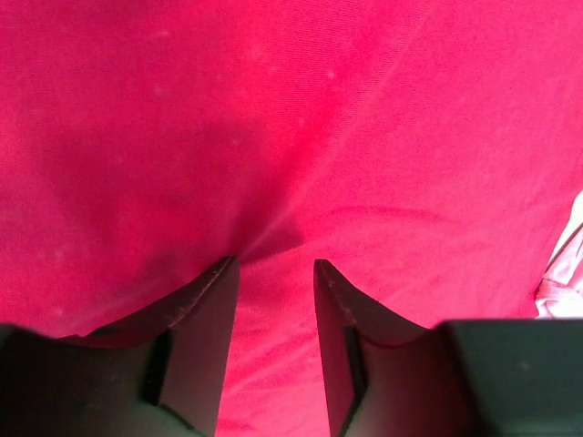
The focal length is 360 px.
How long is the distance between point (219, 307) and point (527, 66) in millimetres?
203

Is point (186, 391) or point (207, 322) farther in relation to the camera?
point (207, 322)

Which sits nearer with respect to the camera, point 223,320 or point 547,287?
point 223,320

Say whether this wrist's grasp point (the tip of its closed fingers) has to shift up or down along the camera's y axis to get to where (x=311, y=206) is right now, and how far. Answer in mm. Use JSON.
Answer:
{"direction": "up", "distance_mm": 25}

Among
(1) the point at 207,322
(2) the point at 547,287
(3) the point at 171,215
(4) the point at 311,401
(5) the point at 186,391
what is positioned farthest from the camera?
(2) the point at 547,287

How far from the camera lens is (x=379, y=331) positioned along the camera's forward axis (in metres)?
0.072

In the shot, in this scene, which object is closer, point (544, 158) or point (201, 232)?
point (201, 232)

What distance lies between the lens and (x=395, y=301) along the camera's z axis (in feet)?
0.755

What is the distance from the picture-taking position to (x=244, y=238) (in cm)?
14.6

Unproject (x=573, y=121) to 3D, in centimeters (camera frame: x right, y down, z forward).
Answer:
(19.5, -7.0, 24.0)

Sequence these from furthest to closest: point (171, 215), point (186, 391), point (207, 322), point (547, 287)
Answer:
point (547, 287), point (171, 215), point (207, 322), point (186, 391)

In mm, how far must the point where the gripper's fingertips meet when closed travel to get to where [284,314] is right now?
42

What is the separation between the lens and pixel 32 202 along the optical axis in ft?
0.334

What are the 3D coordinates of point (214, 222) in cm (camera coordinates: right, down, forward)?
(-2.7, -0.1, 13.4)

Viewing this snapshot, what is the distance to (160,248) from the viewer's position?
12.8cm

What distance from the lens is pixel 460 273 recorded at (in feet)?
0.853

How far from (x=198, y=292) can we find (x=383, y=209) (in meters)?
0.114

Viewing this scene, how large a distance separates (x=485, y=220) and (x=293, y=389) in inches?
6.68

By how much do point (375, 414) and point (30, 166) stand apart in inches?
4.21

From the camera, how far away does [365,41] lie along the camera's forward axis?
0.135 metres

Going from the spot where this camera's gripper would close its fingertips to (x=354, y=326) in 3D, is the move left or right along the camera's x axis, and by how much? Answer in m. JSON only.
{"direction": "right", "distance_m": 0.020}

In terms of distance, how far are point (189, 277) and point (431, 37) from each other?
0.142 meters

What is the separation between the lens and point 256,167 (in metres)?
0.133

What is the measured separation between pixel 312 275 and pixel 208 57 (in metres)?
0.110

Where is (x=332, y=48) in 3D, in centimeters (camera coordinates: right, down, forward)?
(1.6, -6.4, 12.9)

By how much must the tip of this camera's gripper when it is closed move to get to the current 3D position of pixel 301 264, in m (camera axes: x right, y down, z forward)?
(0.013, 0.002, 0.021)

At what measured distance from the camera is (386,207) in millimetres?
184
